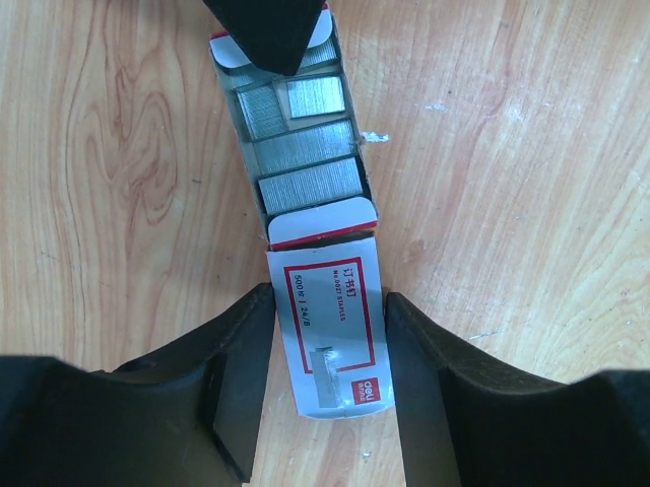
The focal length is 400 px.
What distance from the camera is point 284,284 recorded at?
13.6 centimetres

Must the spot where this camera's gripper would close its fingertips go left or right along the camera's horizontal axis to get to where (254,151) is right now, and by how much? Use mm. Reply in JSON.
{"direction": "left", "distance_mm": 24}

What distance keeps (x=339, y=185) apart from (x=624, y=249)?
0.108m

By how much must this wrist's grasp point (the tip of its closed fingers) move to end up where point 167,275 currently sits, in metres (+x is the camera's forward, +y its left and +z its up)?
(0.003, 0.063, 0.008)

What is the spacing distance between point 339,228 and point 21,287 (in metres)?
0.130

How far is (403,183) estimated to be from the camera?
141 millimetres

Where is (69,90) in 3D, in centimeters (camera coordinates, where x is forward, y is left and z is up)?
(13.6, 9.1, 5.4)

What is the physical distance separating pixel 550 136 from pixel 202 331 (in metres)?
0.128

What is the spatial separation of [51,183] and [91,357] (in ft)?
0.237

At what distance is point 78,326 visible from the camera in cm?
15.9

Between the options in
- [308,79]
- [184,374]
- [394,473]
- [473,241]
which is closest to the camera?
[184,374]

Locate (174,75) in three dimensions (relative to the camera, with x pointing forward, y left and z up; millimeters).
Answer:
(133, 53, 58)

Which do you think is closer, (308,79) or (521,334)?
(308,79)

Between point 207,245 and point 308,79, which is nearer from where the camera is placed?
point 308,79

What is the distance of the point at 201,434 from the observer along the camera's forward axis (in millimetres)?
70

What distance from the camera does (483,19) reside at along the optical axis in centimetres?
12.6

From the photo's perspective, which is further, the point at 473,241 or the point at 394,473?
the point at 394,473

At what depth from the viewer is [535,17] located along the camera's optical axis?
4.95 inches

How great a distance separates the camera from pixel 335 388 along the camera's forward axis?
0.145m

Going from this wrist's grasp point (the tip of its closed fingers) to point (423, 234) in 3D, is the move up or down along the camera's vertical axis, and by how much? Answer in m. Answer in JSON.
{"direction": "up", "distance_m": 0.023}

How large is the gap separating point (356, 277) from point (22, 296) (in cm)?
13.4

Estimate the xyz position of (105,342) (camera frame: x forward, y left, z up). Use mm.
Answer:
(161, 93, -39)

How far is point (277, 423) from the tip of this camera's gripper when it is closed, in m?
0.064

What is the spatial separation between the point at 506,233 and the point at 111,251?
148mm

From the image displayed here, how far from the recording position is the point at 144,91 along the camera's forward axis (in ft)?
0.443

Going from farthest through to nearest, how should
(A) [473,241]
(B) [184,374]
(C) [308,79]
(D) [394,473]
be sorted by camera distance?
(D) [394,473] → (A) [473,241] → (C) [308,79] → (B) [184,374]

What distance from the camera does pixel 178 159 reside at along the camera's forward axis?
14.1cm
